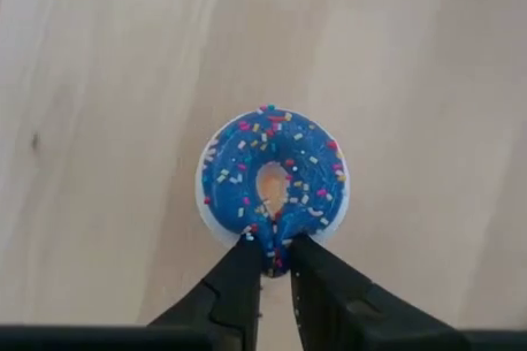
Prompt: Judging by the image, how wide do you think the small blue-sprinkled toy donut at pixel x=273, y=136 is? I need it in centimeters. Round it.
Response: About 4 cm.

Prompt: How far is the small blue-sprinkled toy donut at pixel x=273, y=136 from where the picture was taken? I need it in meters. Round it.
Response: It's 0.11 m away.

